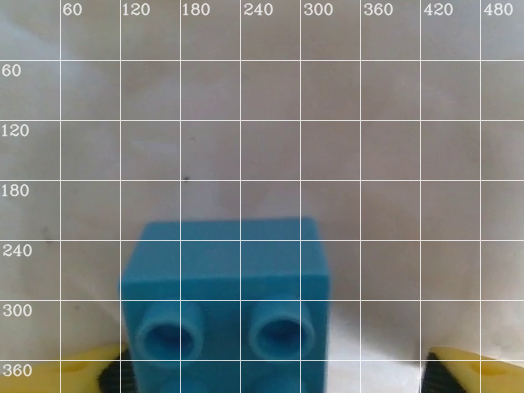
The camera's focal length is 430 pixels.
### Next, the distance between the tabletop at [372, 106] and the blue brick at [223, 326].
Approx. 1.7 inches.

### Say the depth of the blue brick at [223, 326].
Approx. 2.6 inches.

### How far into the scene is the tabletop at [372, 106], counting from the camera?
Approx. 2.9 inches.

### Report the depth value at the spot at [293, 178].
Approx. 3.1 inches.

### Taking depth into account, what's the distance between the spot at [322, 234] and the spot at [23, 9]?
Approx. 2.4 inches.

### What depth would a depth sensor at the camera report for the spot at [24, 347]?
Approx. 3.6 inches.

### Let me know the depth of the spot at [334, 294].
Approx. 3.4 inches.

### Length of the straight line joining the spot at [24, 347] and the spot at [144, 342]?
Approx. 1.7 inches.

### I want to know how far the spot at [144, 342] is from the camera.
Approx. 2.5 inches.

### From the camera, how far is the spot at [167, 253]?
Approx. 2.7 inches.

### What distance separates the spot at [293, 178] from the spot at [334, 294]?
Approx. 1.1 inches.

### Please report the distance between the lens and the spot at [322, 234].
Approx. 3.2 inches.

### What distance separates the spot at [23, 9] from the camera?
Approx. 2.6 inches.

